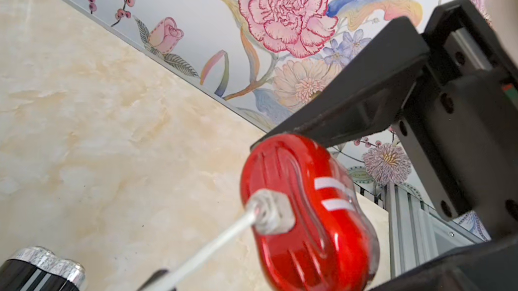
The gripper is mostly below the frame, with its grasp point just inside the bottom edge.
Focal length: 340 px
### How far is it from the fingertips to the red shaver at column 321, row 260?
1 cm.

